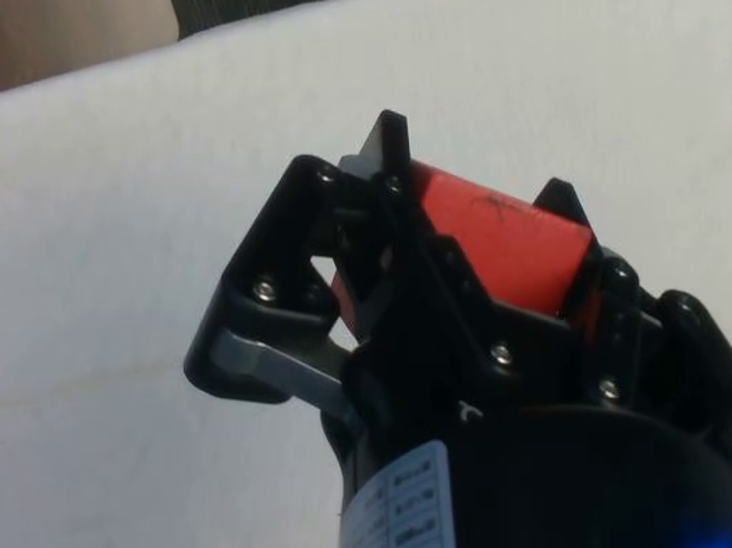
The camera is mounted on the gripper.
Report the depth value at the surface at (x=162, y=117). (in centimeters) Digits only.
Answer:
46.1
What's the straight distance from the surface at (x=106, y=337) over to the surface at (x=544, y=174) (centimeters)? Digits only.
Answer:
28.0
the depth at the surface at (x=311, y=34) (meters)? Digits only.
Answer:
0.476
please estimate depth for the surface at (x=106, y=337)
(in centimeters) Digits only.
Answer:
47.4
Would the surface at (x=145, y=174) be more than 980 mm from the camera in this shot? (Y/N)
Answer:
N
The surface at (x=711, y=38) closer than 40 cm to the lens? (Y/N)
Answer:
N
